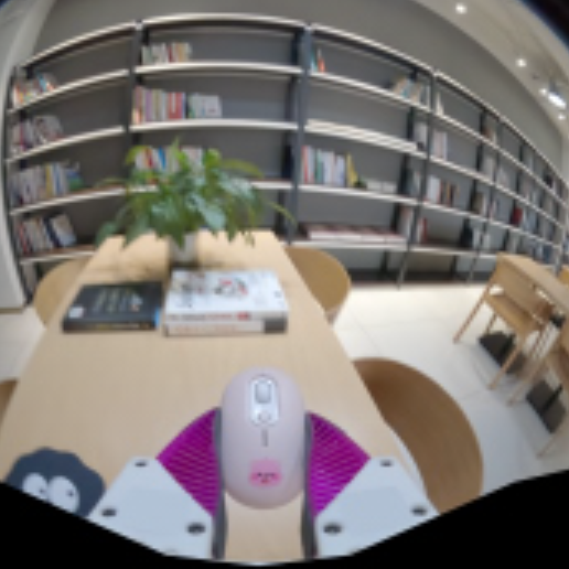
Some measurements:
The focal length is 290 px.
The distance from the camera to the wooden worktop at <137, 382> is 45cm.
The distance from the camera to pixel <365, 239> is 226cm.
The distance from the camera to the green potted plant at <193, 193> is 60cm.
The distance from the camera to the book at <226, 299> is 64cm.
